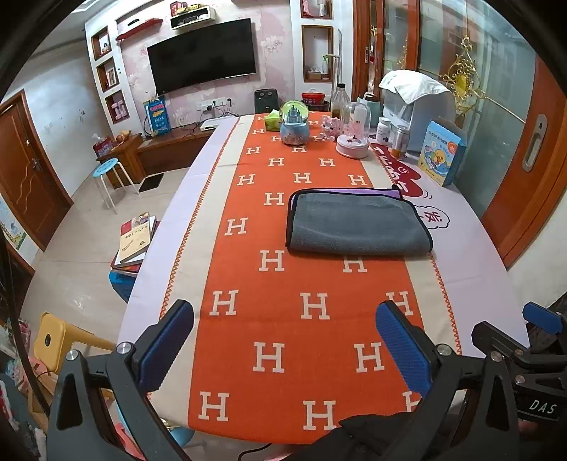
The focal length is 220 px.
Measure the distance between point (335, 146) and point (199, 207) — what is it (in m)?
0.48

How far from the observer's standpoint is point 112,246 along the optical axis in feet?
4.77

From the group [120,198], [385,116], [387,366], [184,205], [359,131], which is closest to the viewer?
[387,366]

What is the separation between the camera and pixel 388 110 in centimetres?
68.2

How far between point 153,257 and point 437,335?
1.888 ft

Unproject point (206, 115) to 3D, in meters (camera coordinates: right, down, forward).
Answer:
(-0.826, -1.362, 1.998)

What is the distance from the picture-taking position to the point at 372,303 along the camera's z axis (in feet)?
1.08

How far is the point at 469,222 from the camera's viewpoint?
43.5cm

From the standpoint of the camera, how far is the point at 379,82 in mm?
1046

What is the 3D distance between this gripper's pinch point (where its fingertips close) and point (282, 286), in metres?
0.24

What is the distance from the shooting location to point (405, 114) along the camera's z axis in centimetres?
58.3

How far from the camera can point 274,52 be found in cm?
151.4

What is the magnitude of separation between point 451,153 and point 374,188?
0.934 feet

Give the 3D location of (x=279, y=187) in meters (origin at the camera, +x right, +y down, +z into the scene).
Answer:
(-0.006, -0.132, 0.538)

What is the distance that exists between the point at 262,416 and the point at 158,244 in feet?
1.33

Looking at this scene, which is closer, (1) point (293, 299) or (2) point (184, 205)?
(1) point (293, 299)

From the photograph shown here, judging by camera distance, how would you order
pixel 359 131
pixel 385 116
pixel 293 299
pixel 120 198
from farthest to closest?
pixel 120 198 → pixel 385 116 → pixel 359 131 → pixel 293 299

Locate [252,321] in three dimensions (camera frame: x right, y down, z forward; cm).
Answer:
(-4.7, 12.7, 32.6)

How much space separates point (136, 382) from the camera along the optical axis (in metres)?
0.05

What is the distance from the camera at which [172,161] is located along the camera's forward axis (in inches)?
79.12

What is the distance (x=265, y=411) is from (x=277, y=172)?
0.55 metres

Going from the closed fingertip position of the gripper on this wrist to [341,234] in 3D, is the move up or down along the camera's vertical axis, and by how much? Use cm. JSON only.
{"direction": "up", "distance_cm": 4.6}

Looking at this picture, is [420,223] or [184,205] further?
[184,205]

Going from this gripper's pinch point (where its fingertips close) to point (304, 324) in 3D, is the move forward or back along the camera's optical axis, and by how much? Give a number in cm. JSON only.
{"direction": "forward", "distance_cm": 18.7}

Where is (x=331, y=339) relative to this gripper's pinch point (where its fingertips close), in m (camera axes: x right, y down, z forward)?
(0.074, 0.115, 0.168)

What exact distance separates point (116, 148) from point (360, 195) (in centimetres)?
249.9

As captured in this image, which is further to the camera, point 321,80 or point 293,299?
point 321,80
